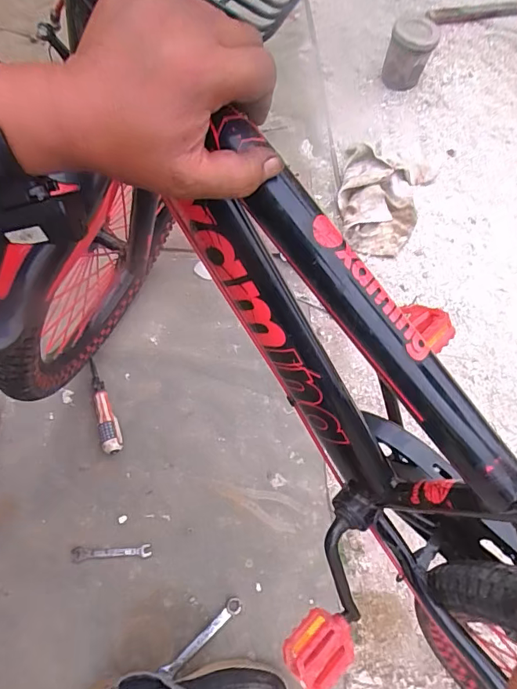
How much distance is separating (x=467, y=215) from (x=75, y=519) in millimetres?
990

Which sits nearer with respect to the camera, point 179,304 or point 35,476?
point 35,476

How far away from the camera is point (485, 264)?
973 millimetres

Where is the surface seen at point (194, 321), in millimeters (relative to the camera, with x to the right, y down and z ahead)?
(-123, -45, 877)

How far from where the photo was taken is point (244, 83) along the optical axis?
249 mm

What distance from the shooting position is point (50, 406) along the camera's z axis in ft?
2.617

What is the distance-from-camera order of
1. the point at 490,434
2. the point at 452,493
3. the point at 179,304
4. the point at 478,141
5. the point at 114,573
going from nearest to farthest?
the point at 490,434 < the point at 452,493 < the point at 114,573 < the point at 179,304 < the point at 478,141

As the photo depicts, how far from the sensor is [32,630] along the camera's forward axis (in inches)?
25.25

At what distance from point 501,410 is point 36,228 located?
828 millimetres

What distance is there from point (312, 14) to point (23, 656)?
1510mm

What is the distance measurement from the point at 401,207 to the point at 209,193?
824 mm

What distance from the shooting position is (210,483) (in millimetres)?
747

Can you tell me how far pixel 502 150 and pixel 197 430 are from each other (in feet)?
3.191

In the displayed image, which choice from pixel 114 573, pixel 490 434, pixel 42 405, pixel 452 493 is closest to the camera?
pixel 490 434

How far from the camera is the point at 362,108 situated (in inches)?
44.77

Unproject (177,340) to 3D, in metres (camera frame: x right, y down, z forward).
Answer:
(-0.153, -0.008, 0.861)

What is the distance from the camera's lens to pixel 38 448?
76.5 cm

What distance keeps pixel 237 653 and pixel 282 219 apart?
62.8 centimetres

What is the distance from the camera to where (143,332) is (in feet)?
2.850

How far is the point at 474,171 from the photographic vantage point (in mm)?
1070

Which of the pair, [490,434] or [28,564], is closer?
[490,434]

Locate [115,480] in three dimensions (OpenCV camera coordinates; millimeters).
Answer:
(-235, 224, 745)

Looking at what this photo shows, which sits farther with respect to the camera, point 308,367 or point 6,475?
point 6,475
